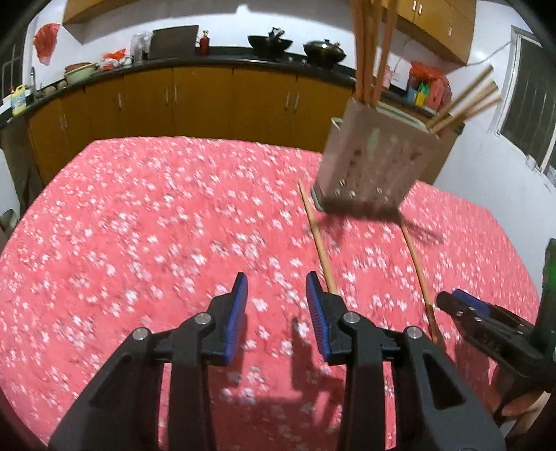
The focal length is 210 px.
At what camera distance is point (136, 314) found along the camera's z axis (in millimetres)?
133

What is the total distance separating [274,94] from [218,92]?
0.335 metres

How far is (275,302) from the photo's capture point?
0.557 ft

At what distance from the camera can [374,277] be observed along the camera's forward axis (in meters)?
0.205

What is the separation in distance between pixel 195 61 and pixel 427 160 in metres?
1.291

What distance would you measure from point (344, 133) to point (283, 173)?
0.427ft

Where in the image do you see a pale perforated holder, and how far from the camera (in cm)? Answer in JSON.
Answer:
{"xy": [375, 159], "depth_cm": 21.2}

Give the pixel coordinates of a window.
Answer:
(528, 103)

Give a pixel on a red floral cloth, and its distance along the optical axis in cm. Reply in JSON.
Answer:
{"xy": [139, 225], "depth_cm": 19.6}

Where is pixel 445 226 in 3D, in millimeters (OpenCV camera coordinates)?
(319, 0, 313)

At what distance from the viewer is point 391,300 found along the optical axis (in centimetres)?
18.7

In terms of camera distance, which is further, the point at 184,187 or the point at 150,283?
the point at 184,187

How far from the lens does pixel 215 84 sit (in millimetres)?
1022

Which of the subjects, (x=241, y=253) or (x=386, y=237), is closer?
(x=241, y=253)

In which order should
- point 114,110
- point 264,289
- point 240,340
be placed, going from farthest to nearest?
point 114,110 → point 264,289 → point 240,340

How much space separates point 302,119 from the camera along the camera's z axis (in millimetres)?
1240

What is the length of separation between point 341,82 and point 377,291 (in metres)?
1.327

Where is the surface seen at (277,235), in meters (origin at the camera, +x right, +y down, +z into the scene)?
(0.000, 0.009, 0.224)

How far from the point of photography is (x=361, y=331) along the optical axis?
0.226 ft

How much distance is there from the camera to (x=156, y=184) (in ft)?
0.810
